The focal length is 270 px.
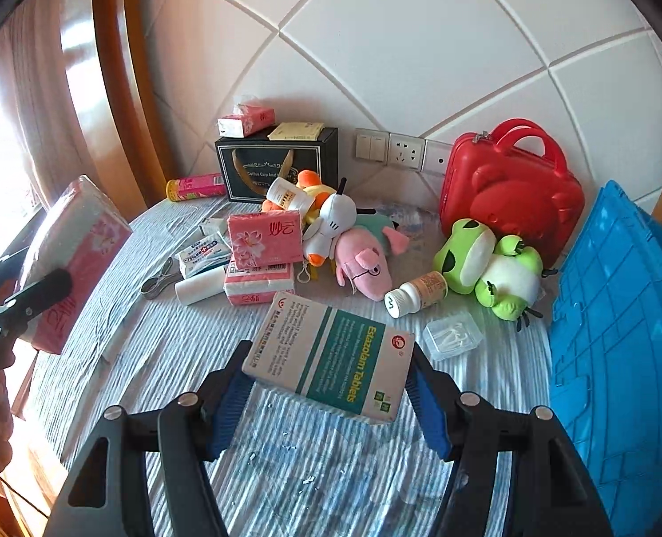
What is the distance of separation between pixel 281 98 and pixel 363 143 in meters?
0.239

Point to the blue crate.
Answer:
[620, 330]

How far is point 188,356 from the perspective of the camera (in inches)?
15.48

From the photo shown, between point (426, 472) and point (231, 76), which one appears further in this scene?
point (231, 76)

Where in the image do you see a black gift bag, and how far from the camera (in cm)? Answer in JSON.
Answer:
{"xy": [278, 166], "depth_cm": 57.8}

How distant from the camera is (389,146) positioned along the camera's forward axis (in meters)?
0.587

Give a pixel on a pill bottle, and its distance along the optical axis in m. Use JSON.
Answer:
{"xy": [416, 292], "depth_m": 0.417}

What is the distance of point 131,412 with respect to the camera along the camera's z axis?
0.312 meters

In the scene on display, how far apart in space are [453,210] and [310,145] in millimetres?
321

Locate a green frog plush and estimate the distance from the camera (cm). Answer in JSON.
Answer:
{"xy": [491, 263], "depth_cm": 41.9}

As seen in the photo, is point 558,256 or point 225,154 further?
point 225,154

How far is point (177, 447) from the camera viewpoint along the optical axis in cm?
5.1

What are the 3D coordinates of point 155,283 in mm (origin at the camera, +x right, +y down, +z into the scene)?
(-366, 29, 484)

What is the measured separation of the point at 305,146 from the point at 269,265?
26.6cm

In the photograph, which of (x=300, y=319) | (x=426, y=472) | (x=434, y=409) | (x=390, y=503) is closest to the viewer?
(x=434, y=409)

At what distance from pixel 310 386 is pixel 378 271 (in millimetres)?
362

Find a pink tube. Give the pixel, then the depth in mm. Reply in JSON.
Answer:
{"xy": [194, 186], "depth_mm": 679}

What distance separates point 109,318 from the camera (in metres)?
0.437

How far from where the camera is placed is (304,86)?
1.774 feet

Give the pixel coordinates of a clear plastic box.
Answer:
[451,334]

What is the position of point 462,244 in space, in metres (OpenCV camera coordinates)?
(0.227, -0.042, 0.431)

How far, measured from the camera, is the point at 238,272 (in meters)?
0.449

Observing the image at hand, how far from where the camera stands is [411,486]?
258 millimetres
